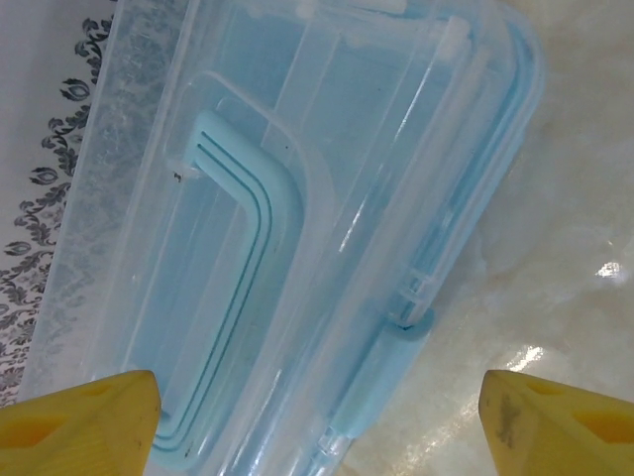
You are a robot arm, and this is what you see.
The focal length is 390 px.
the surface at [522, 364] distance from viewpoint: 0.192 metres
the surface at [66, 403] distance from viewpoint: 0.073 metres
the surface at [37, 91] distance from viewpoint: 0.209 metres
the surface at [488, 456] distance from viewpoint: 0.200 metres
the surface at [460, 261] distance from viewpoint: 0.207 metres
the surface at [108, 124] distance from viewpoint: 0.243 metres
